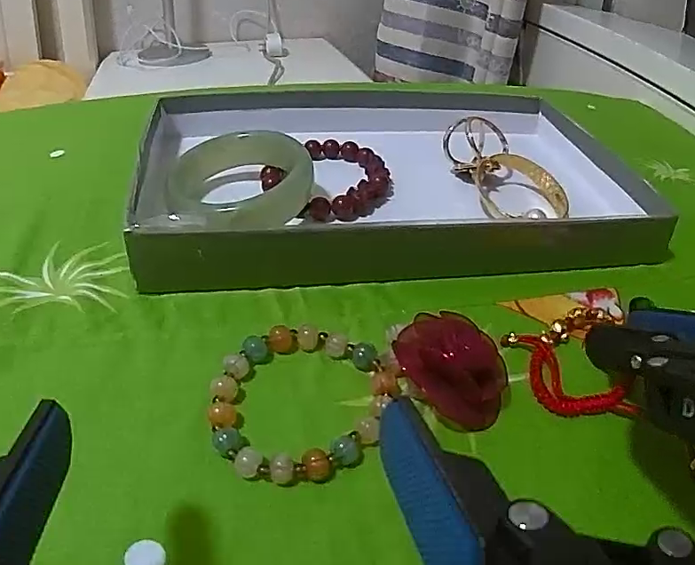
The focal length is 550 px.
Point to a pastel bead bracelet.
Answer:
(298, 401)

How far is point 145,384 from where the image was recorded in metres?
0.188

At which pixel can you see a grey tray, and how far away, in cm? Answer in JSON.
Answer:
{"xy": [398, 255], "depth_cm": 24.1}

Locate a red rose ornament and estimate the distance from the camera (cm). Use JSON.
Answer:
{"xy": [449, 370], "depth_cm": 18.4}

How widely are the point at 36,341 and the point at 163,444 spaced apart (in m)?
0.076

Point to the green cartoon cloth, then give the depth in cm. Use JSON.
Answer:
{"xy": [51, 255], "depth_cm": 24.0}

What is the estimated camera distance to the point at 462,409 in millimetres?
187

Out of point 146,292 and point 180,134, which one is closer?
point 146,292

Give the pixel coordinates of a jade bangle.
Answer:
[239,176]

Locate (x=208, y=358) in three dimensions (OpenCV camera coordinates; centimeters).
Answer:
(-5.2, 2.9, 20.3)

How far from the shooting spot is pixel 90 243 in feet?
0.823

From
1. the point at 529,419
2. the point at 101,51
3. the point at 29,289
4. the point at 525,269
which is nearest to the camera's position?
the point at 529,419

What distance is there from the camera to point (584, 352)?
227 millimetres

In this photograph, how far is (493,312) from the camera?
241 millimetres

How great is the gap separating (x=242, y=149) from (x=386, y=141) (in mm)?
118

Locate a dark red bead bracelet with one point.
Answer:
[357, 179]

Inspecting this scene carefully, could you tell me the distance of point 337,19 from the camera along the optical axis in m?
1.180

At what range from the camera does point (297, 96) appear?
35.8 cm

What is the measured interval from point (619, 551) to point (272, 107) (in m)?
0.337

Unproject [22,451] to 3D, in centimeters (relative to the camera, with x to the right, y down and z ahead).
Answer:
(-5.8, 3.2, 8.4)

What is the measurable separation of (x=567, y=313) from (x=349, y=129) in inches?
8.05

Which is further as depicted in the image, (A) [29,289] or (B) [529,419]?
(A) [29,289]

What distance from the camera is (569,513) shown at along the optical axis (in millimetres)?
165
